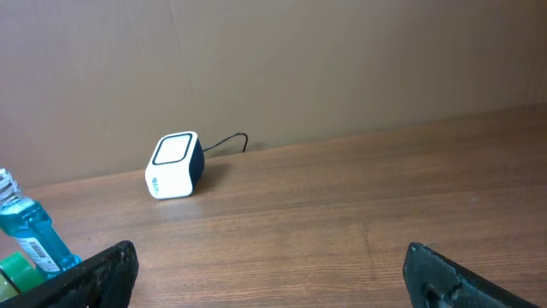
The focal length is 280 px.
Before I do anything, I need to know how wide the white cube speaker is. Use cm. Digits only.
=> 10.7
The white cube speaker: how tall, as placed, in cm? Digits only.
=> 8.5
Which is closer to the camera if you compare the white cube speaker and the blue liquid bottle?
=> blue liquid bottle
